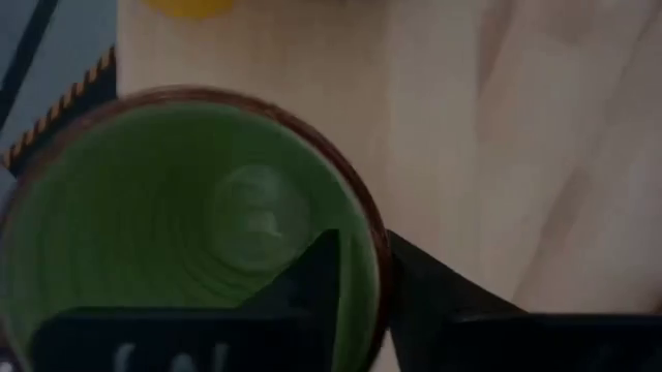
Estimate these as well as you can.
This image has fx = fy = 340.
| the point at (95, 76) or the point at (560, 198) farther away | The point at (95, 76). |
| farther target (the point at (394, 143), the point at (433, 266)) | The point at (394, 143). |
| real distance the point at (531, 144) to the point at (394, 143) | 21 cm. |
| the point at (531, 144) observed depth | 32 cm. |
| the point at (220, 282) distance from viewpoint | 14 cm. |
